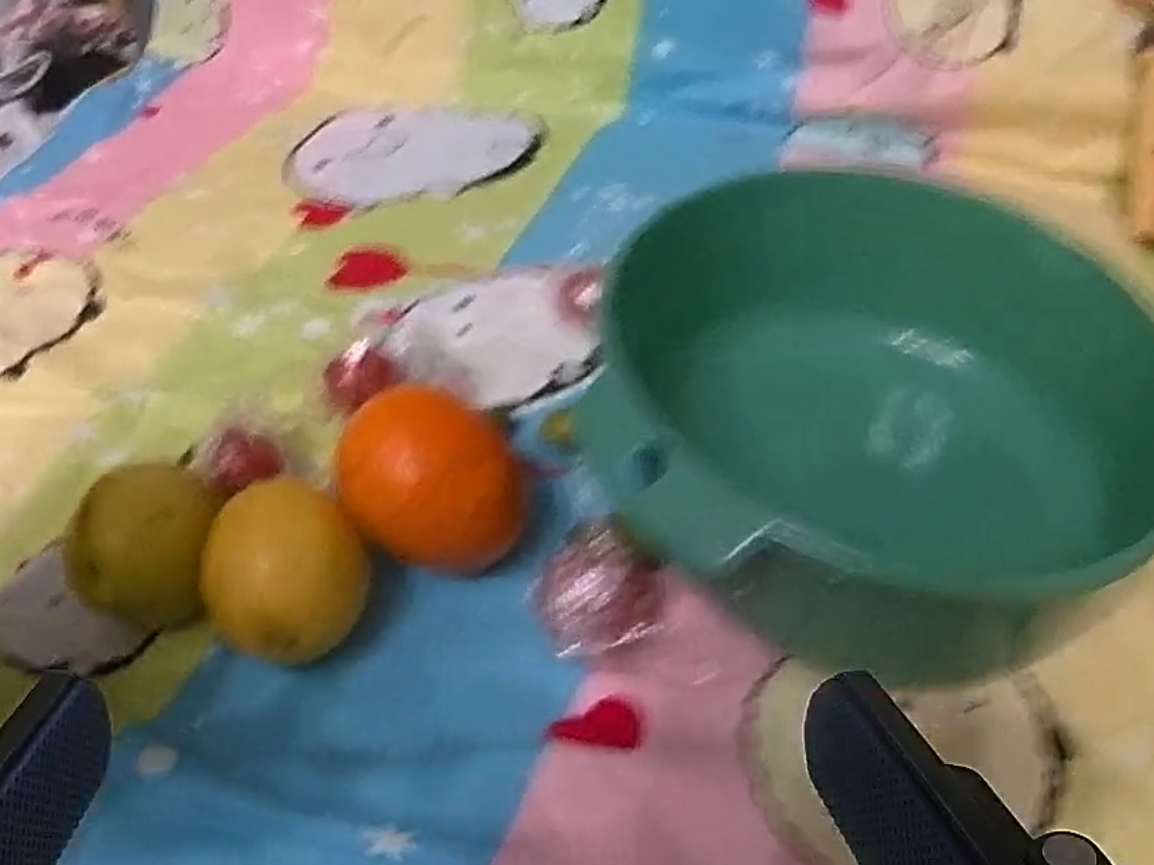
- With only a small cloth at hand, which would be harder to cover completely, the lemon at pixel [282, 575] or the green bowl at pixel [872, 406]?
- The green bowl.
- If held right in front of the wrist camera, which would block less of the view, the lemon at pixel [282, 575] or the green bowl at pixel [872, 406]?
- The lemon.
